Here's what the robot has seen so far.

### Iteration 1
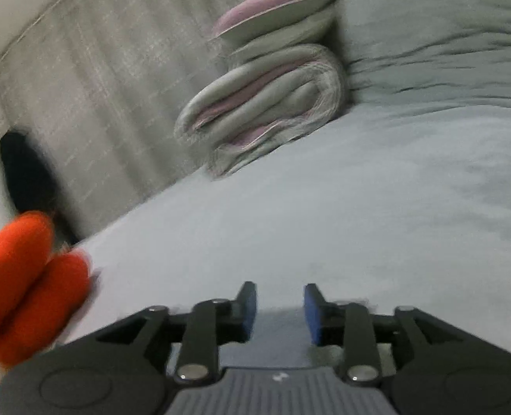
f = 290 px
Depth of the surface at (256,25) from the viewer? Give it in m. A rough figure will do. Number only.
0.69

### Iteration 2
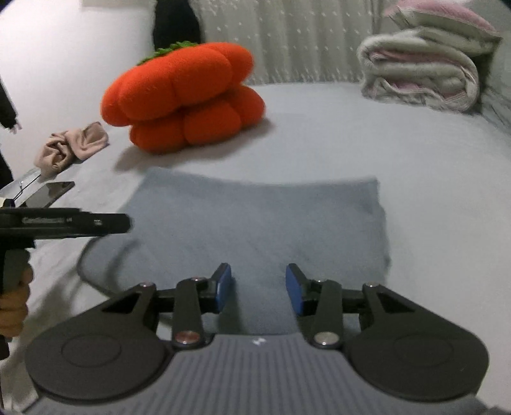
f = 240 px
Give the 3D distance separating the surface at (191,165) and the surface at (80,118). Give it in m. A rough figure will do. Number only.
1.76
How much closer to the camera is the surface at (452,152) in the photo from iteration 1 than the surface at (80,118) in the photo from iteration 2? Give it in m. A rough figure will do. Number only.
1.16
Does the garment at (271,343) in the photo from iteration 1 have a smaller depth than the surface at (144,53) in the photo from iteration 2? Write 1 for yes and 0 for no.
1
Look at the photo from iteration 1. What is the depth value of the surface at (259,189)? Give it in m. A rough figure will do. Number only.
0.51
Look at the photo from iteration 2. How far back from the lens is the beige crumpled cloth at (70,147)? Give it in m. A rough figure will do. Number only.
0.61
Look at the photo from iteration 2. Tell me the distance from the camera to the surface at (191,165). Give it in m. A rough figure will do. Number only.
0.43
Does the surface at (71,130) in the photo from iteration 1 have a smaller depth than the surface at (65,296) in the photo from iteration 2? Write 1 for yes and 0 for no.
0
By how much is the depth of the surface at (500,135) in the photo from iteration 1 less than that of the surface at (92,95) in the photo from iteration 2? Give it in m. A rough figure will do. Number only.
1.24
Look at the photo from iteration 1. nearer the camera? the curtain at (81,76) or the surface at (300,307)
surface at (300,307)
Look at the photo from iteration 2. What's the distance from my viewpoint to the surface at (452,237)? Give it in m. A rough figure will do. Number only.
0.19
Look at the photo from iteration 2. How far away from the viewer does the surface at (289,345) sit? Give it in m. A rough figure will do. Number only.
0.05
